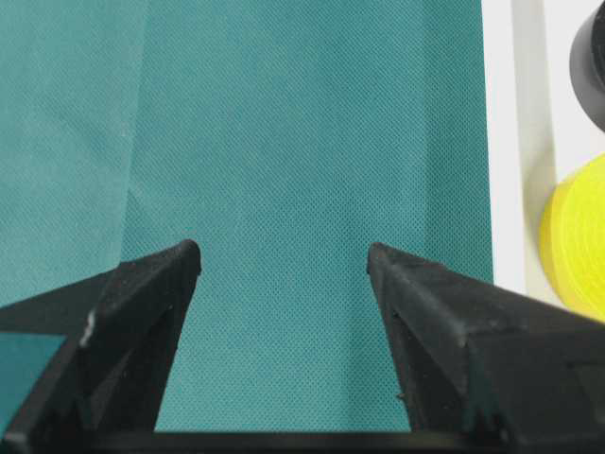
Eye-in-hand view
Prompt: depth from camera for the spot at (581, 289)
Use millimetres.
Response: 223 millimetres

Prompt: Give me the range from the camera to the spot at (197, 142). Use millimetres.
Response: 249 millimetres

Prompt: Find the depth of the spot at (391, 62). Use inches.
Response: 10.2 inches

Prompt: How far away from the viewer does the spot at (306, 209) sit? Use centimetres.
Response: 24.6 centimetres

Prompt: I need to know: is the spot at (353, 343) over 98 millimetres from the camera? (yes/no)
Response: yes

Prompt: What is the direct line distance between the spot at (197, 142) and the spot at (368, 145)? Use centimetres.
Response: 7.0 centimetres

